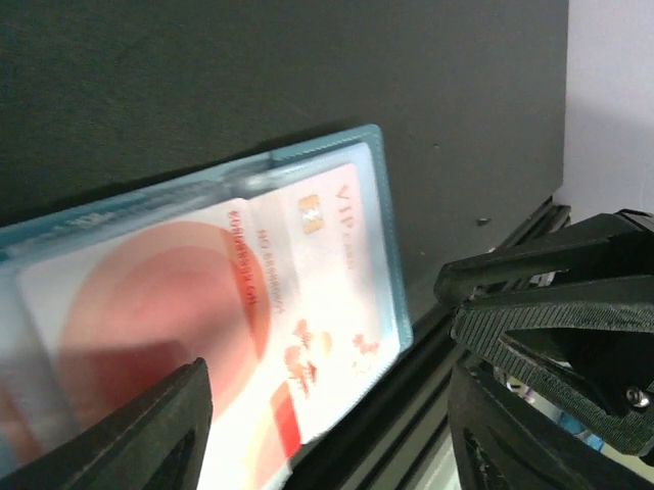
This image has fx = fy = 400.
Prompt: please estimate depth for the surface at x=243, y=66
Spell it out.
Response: Twelve centimetres

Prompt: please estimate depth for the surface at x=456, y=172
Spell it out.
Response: Twenty-five centimetres

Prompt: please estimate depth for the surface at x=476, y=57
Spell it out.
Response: Twenty-six centimetres

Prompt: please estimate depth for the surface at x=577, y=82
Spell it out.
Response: Fifty-two centimetres

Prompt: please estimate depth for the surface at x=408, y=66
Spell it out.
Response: Nineteen centimetres

